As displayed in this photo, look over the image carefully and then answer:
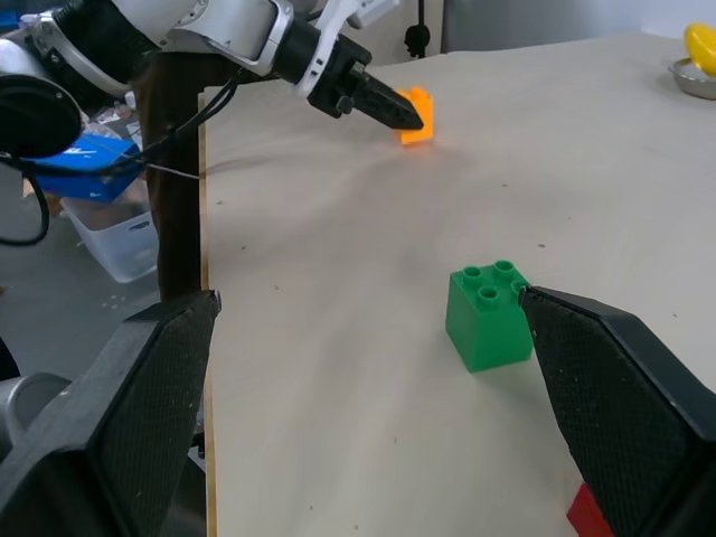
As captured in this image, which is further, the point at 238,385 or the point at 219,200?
the point at 219,200

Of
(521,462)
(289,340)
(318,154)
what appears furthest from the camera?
(318,154)

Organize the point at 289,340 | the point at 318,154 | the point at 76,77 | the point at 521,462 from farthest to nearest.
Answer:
the point at 318,154, the point at 76,77, the point at 289,340, the point at 521,462

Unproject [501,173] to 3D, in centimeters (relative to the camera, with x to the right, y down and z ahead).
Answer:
(12.8, -7.8, 37.3)

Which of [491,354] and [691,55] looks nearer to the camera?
[491,354]

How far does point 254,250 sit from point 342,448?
0.533 ft

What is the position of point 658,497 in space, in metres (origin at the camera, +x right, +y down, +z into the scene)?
(0.043, 0.033, 0.061)

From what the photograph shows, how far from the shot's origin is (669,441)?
59 mm

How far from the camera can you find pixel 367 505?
16.2cm

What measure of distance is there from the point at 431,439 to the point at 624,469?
12.2 cm

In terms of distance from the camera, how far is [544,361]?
0.304ft

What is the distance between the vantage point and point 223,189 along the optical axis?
1.247 feet

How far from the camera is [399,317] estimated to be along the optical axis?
0.242 meters

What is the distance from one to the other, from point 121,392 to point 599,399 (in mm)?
75

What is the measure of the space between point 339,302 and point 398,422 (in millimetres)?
84

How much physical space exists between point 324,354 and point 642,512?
0.170m

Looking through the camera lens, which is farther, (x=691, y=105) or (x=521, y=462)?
(x=691, y=105)

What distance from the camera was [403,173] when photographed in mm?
385

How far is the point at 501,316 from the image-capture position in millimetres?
192

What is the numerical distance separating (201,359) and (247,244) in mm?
227

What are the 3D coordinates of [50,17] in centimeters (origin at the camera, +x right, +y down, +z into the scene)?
(-19.8, -16.4, 28.9)

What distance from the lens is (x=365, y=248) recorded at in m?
0.297

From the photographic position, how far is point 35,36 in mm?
292
